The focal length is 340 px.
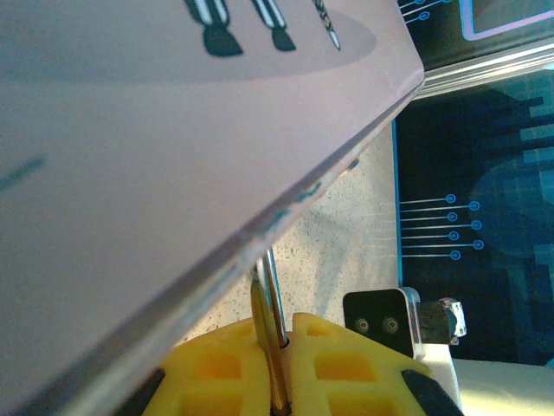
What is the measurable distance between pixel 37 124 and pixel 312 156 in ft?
0.186

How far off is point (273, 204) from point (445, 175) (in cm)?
69.1

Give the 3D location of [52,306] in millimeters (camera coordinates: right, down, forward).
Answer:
(-27, 12, 41)

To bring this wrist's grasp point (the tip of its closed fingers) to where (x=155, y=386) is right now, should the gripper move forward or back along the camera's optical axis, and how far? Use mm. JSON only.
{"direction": "back", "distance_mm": 36}

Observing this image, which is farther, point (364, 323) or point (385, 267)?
point (385, 267)

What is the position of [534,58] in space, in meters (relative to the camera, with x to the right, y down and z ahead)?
(0.473, -0.274, 0.613)

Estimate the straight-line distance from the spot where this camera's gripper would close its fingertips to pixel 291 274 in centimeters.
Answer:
17.8

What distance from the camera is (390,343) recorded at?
0.191 m

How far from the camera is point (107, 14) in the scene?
0.054 m

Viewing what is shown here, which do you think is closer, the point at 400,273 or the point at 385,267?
the point at 385,267

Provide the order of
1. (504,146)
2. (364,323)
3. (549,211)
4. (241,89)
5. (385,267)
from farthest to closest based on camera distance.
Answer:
1. (504,146)
2. (549,211)
3. (385,267)
4. (364,323)
5. (241,89)

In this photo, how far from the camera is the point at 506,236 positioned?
59.1cm

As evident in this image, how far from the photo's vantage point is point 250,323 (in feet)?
0.267

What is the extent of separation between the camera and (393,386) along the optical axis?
5.7 centimetres

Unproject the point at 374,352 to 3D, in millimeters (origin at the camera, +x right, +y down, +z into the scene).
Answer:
(20, 29, 68)

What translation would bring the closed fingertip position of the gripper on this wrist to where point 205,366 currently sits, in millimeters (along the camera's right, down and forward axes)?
(-16, -2, -25)

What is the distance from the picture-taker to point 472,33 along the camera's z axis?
0.603m

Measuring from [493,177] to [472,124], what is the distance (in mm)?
118

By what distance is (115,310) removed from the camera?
4.6 cm

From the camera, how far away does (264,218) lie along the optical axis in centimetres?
6.8

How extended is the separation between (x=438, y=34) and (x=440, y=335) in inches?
24.04

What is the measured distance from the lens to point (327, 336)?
0.246 ft

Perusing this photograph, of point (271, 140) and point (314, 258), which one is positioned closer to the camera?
point (271, 140)

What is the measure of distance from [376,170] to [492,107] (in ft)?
1.059

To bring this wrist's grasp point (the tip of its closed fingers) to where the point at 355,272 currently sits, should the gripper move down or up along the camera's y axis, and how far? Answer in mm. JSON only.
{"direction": "down", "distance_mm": 43}

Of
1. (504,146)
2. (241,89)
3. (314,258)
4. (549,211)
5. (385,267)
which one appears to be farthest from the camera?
(504,146)

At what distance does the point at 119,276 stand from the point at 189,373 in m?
0.026
